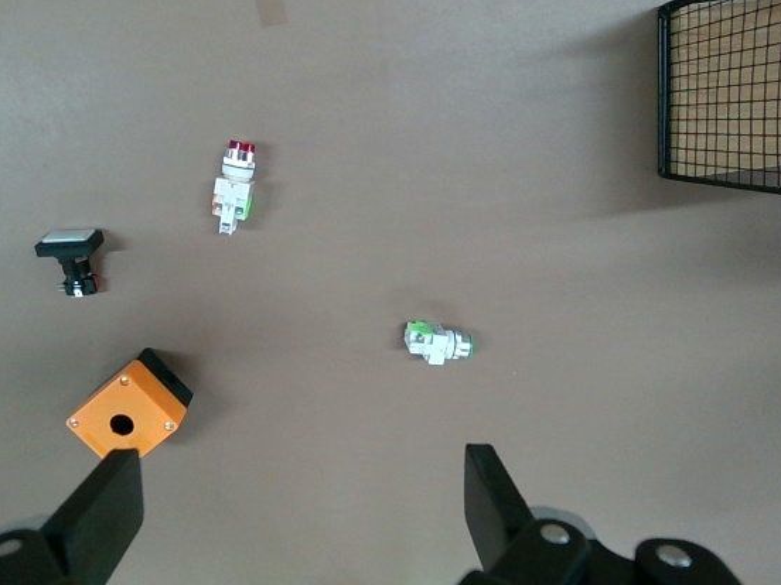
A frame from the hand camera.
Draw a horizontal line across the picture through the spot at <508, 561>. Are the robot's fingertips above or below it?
above
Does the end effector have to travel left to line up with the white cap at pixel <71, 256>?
yes
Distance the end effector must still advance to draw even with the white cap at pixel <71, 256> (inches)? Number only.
13
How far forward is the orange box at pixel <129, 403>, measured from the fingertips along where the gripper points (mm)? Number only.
315
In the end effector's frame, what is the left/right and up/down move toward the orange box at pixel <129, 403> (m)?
0.18 to the left, 0.10 down
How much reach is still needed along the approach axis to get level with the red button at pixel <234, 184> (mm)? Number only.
330
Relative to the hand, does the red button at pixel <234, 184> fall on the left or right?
left
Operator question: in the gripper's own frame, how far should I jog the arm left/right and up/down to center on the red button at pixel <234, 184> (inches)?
3 to the left, 4 up
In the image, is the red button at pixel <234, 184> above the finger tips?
yes
